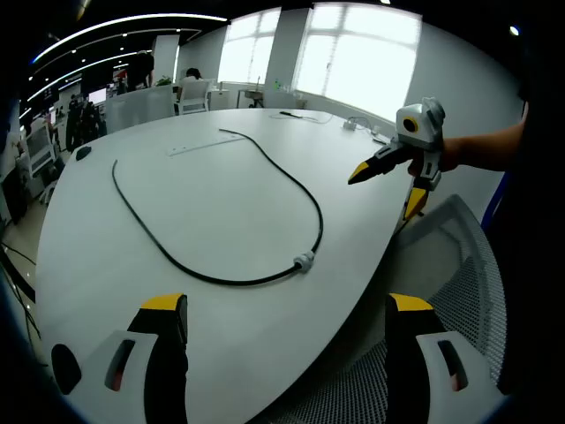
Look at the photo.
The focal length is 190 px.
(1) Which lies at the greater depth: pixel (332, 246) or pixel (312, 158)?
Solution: Pixel (312, 158).
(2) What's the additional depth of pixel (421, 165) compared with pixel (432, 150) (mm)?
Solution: 33 mm.
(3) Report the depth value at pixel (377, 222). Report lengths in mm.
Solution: 390 mm.
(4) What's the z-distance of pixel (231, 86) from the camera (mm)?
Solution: 3623 mm.
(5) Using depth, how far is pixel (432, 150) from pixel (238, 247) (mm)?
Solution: 334 mm.
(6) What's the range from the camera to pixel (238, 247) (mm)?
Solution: 268 mm.
